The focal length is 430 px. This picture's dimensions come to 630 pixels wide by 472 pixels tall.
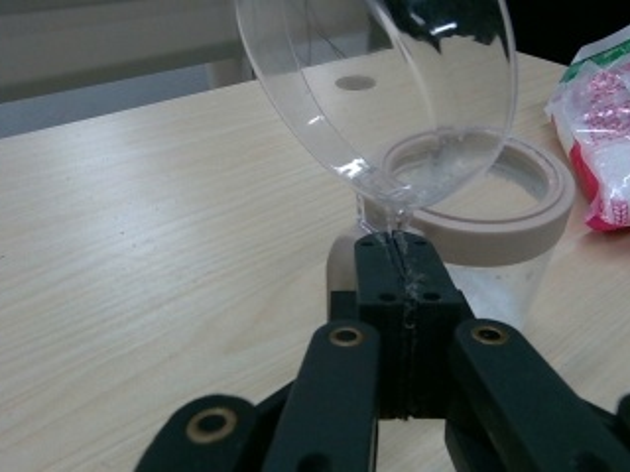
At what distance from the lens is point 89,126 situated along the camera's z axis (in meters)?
0.44

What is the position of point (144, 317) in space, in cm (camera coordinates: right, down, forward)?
(-9.2, 4.5, 24.3)

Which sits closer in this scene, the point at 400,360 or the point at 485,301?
the point at 400,360

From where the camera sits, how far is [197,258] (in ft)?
0.91

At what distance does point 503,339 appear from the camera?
7.0cm

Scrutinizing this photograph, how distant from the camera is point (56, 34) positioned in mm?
1343

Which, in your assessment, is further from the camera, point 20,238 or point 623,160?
point 20,238

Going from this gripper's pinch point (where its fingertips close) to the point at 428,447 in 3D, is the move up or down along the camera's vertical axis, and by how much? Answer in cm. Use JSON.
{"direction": "down", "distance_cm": 8.1}

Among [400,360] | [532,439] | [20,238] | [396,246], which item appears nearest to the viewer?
[532,439]

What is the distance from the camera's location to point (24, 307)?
25.5 cm

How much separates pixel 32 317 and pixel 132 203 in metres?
0.11

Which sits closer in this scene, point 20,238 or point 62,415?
point 62,415

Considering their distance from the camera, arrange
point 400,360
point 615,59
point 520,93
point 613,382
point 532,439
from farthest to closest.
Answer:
1. point 520,93
2. point 615,59
3. point 613,382
4. point 400,360
5. point 532,439

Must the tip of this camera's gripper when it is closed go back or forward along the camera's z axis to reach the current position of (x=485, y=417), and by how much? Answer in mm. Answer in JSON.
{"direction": "back", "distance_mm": 54}

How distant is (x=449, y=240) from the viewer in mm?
141

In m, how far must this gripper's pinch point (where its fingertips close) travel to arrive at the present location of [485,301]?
0.07

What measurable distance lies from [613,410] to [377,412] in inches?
7.00

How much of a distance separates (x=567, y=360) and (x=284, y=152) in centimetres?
27.2

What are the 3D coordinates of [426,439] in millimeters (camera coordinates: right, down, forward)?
(47, 86, 176)

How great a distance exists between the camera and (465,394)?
2.73 inches

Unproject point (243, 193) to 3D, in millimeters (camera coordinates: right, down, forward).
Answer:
(-53, -32, 332)

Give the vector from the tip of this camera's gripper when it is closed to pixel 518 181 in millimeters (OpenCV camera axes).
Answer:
(67, -31, 64)

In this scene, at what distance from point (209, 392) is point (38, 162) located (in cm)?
29.8

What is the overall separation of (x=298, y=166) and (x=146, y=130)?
0.551 feet

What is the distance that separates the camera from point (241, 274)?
0.26 meters

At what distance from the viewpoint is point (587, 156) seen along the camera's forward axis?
0.28 meters

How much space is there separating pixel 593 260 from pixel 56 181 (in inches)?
15.72
